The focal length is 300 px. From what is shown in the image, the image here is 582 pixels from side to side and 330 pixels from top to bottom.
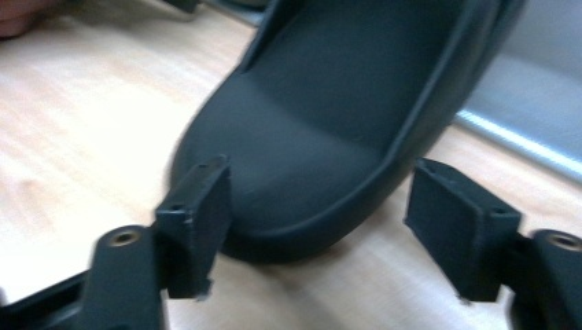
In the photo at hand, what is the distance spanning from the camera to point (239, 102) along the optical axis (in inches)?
6.38

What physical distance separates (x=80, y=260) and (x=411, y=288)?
0.440ft

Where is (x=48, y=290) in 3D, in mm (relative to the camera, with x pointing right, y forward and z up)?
(-81, 99, -42)

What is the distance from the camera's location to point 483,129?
0.162 m

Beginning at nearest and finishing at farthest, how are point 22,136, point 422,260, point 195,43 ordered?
point 422,260, point 22,136, point 195,43

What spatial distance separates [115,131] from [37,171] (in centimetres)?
3.9

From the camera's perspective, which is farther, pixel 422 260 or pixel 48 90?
pixel 48 90

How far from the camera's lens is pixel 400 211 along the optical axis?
137 mm

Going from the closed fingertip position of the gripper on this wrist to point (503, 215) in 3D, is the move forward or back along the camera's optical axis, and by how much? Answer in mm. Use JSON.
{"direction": "back", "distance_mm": 49}

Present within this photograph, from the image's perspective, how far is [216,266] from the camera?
111 millimetres

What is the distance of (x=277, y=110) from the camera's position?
6.25 inches

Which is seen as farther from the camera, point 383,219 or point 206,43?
point 206,43

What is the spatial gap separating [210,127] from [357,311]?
105mm

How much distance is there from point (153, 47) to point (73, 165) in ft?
0.308

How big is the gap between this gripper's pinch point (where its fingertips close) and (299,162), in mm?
20

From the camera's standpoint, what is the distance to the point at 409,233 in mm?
131

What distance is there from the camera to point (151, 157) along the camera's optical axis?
148 millimetres

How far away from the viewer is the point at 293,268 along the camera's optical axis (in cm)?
11.8

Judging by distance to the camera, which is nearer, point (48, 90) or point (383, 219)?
point (383, 219)

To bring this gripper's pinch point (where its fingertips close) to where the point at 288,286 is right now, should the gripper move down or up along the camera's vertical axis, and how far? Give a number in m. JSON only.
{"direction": "down", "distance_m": 0.041}

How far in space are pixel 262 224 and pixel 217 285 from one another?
0.035 m

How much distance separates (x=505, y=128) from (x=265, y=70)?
13.7cm

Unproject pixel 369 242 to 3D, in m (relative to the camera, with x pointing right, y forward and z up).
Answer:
(0.034, 0.129, -0.034)

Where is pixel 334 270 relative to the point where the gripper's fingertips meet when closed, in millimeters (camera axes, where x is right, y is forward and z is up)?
(9, 9, -36)

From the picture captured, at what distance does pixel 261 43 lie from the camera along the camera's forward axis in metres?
0.171

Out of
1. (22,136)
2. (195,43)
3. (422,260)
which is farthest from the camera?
(195,43)

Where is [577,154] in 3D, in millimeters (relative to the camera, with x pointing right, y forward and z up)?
(149, 155, 5)
